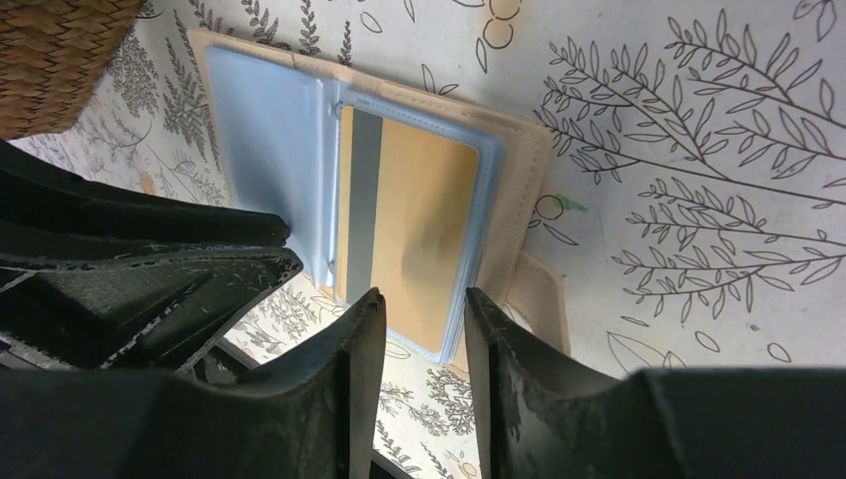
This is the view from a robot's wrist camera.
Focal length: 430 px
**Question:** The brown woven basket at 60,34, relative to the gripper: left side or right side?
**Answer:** left

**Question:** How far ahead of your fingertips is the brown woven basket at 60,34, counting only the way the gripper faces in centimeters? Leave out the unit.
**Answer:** 12.5

